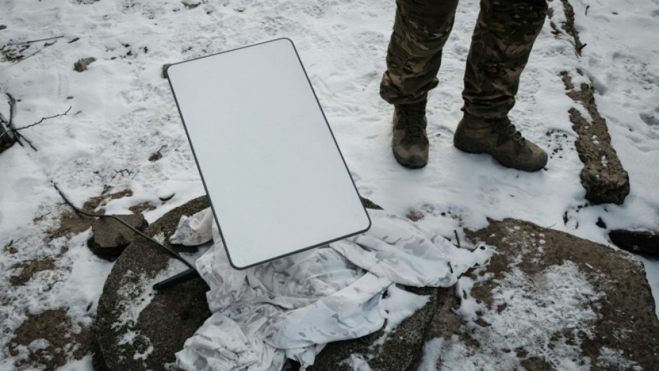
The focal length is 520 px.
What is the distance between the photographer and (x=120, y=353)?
1.94m

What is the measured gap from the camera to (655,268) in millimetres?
2475

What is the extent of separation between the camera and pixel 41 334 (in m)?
2.19

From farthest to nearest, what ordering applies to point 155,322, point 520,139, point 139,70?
1. point 139,70
2. point 520,139
3. point 155,322

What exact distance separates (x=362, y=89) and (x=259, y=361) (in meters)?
1.94

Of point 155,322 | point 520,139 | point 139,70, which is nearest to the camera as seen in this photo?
point 155,322

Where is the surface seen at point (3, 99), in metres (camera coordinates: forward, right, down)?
(3.17, -2.00, -0.52)

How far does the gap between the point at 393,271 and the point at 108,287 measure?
1.17 metres

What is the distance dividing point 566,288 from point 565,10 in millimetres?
2287

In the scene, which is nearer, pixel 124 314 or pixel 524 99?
pixel 124 314

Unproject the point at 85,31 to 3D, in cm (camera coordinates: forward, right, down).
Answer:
(361, -171, -107)

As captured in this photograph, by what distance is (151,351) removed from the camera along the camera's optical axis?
1939mm

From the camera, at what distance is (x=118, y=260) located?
2213 mm

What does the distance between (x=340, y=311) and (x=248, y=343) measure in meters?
0.35

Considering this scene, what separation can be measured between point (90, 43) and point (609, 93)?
11.2ft

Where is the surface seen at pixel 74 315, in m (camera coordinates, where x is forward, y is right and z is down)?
(2.25, -1.11, 0.56)

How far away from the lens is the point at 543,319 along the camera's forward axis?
7.13ft

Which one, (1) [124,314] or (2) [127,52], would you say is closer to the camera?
(1) [124,314]

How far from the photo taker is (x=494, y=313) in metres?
2.20

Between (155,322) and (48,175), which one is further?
(48,175)

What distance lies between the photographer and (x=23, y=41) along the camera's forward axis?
139 inches

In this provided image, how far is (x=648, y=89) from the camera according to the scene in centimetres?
322

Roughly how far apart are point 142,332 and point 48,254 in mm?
823
